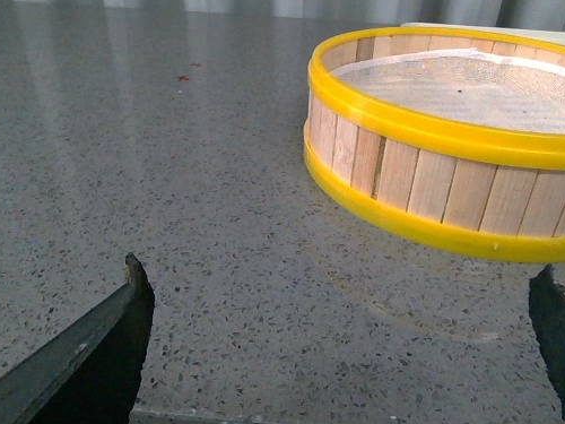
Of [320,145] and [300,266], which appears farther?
[320,145]

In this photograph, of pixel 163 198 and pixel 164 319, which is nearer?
pixel 164 319

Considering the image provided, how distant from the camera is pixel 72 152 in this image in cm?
30.8

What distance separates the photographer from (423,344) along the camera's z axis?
17.7 cm

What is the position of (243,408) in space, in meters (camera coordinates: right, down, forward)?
(-0.013, 0.066, 0.154)

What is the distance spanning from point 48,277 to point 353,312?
135 millimetres

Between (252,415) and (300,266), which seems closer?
(252,415)

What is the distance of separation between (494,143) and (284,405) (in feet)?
0.448

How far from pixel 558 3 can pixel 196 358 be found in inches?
30.35

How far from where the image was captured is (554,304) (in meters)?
0.090

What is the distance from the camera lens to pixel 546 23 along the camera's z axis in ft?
2.242

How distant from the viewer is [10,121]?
13.78 inches

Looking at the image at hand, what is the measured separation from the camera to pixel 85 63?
0.481 meters

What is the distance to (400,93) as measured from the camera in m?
0.341

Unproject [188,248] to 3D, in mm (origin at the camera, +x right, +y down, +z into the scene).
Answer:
(-46, 18, 224)

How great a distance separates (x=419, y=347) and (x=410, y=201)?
76mm

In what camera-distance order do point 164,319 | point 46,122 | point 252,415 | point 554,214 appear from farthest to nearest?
point 46,122
point 554,214
point 164,319
point 252,415

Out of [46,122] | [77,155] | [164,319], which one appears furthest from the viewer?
[46,122]

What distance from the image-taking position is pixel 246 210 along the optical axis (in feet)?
0.830

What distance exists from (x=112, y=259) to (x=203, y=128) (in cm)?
15.9

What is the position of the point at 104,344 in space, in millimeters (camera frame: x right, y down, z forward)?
(-31, 23, 79)

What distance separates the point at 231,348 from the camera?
0.174 metres

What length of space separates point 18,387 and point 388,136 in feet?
0.596
